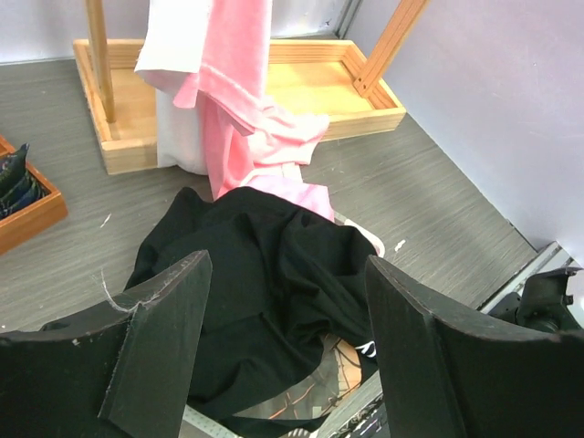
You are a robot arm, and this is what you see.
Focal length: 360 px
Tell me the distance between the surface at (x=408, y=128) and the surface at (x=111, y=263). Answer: 0.651 meters
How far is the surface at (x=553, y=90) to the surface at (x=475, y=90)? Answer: 0.142 meters
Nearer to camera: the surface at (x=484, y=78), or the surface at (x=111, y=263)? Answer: the surface at (x=111, y=263)
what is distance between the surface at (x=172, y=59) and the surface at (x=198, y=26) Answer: 0.025 meters
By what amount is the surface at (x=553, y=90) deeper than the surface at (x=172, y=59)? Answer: 0.436 meters
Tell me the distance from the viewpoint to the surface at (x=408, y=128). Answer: 0.794 meters
